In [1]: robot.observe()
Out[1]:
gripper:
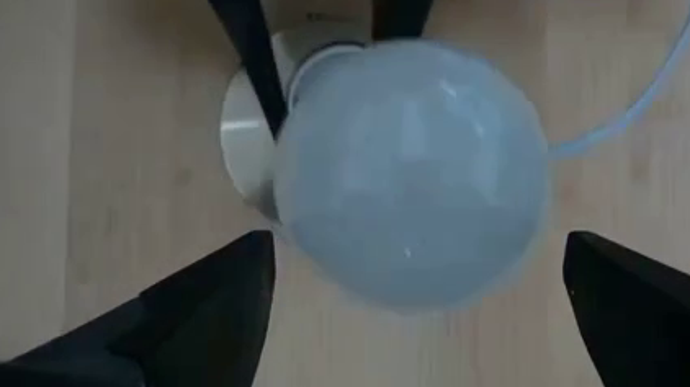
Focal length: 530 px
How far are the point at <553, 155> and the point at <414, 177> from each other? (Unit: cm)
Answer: 17.2 centimeters
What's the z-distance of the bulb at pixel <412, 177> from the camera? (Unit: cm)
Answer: 10.5 centimeters
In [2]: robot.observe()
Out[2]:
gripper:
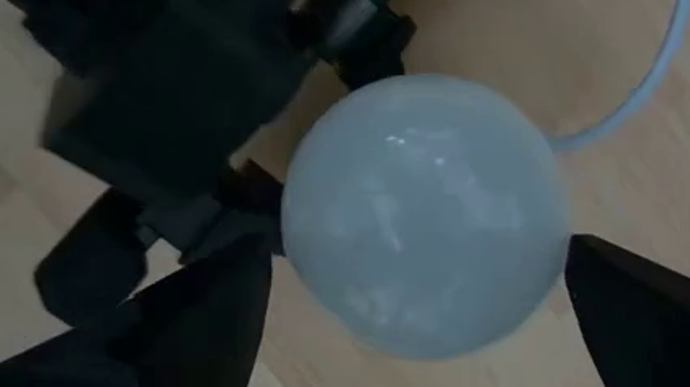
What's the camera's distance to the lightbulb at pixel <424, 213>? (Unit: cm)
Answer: 9.3 centimeters
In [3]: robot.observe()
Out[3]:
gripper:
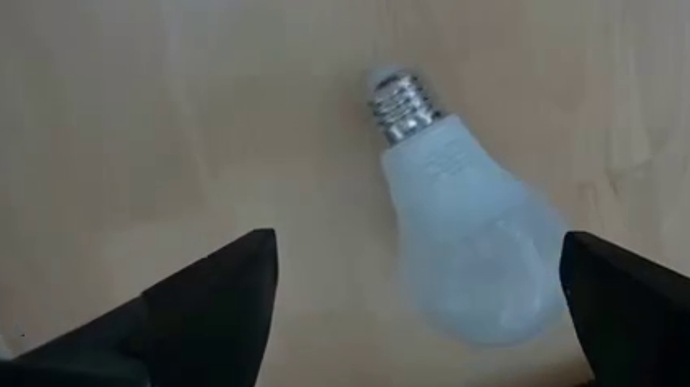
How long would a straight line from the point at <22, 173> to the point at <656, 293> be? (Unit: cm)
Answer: 19.0 centimeters
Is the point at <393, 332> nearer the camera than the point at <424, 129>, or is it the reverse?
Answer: the point at <424, 129>
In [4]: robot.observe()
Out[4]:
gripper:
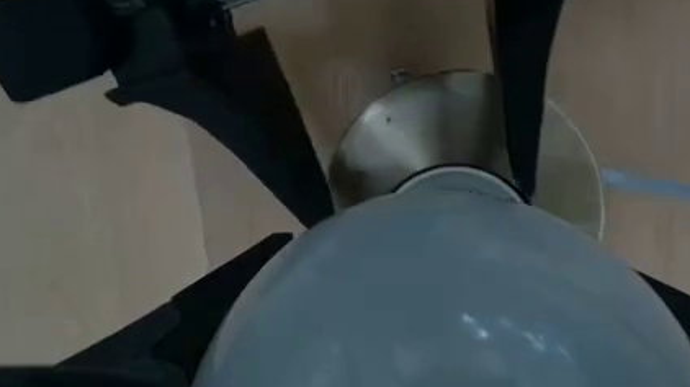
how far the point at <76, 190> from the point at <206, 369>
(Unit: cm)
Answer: 20.5 centimeters
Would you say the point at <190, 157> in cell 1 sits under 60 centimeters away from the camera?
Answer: yes
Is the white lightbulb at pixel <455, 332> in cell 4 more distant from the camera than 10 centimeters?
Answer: no
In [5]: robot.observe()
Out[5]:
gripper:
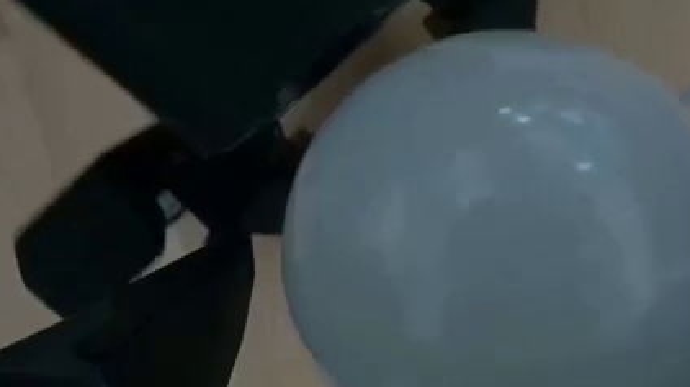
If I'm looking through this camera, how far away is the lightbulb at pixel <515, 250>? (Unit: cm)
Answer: 6.5 centimeters
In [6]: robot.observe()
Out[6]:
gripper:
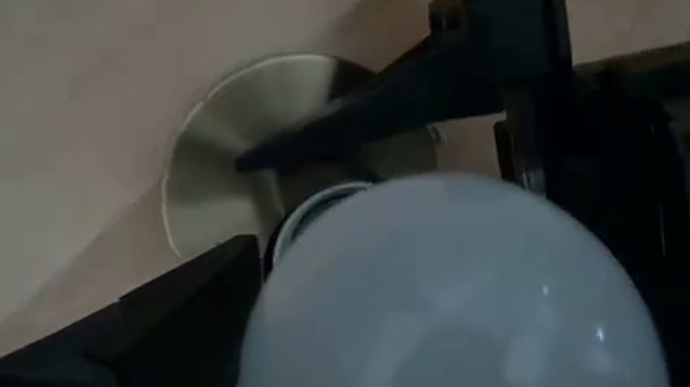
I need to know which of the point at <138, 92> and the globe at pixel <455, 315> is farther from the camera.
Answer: the point at <138, 92>
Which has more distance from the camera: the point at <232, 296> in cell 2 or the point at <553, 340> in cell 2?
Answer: the point at <553, 340> in cell 2
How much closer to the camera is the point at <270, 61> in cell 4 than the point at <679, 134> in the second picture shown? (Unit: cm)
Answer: 4.4 centimeters
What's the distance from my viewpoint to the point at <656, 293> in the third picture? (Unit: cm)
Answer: 7.5 centimeters
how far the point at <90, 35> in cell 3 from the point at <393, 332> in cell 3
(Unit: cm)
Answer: 15.4 centimeters
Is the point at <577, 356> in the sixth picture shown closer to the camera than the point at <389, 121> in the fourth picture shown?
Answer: yes
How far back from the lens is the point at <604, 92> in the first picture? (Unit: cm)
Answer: 25.7 centimeters
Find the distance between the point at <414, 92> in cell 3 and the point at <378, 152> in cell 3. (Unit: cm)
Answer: 2.6 centimeters
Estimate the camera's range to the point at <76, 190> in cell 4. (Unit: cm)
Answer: 23.9 centimeters
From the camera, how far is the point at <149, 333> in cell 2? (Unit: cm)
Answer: 6.7 centimeters
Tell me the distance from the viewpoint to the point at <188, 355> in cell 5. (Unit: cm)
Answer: 8.2 centimeters
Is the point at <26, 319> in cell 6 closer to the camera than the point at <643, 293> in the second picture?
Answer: no
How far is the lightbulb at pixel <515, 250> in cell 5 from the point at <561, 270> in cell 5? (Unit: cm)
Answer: 0.6 centimeters
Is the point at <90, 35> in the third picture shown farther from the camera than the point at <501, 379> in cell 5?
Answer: yes
